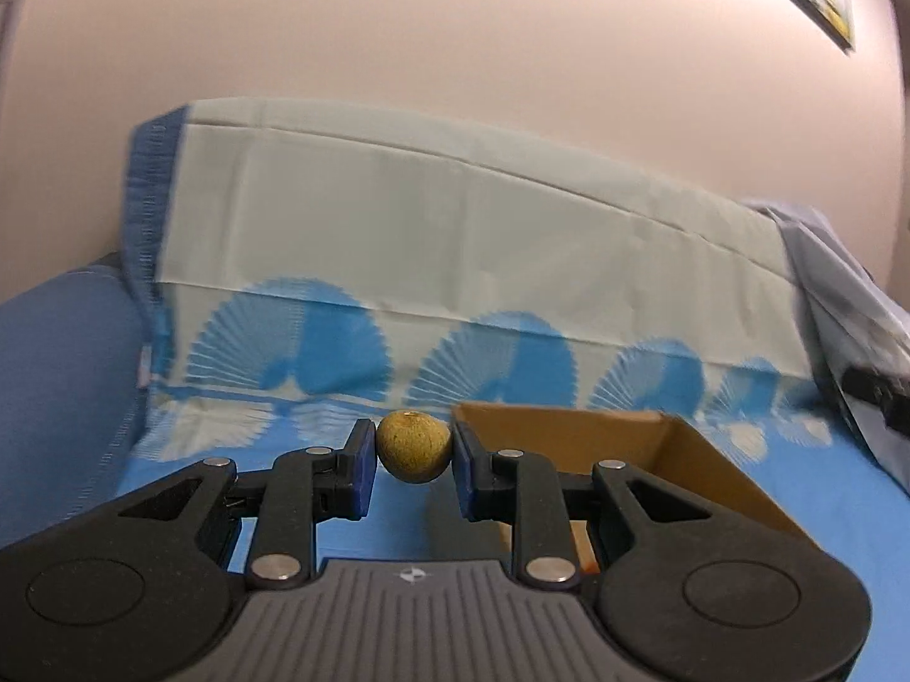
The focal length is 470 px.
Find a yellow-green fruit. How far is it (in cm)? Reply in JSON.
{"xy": [413, 441], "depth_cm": 14.2}
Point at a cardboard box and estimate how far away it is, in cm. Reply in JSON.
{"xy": [661, 444], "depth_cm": 49.1}
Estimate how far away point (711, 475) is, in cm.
40.9
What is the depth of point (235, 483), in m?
0.092
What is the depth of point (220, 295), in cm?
55.7
